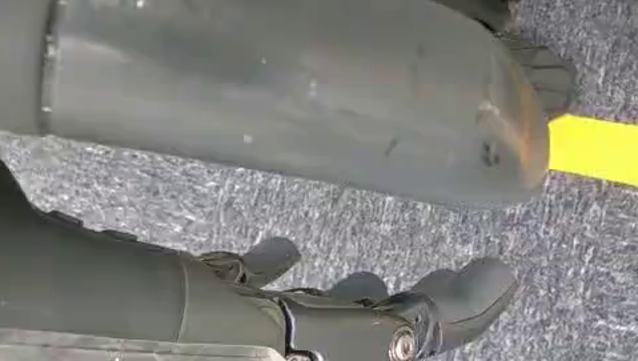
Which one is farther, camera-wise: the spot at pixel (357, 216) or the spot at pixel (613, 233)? the spot at pixel (357, 216)
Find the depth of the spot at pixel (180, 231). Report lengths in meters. 0.889 m
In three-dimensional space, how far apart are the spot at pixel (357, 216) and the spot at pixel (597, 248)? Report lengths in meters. 0.286 m
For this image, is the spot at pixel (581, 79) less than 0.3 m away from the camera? no
